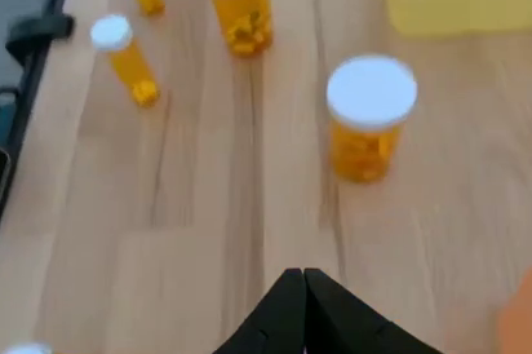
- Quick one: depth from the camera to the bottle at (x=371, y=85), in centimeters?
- 21.4 cm
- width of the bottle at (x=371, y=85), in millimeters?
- 36 mm
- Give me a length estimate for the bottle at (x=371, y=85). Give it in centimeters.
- 7.4 cm
